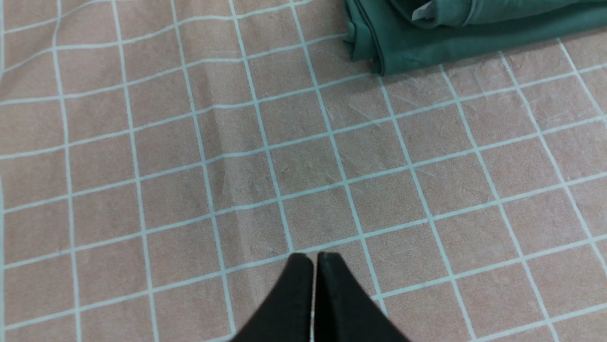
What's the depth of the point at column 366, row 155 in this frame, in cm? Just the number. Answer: 30.3
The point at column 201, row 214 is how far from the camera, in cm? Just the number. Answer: 29.1
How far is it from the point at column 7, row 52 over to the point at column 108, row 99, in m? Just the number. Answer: 0.100
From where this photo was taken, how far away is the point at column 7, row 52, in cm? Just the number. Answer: 34.3
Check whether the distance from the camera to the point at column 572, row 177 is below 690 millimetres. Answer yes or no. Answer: yes
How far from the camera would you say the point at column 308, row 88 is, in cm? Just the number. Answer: 32.2
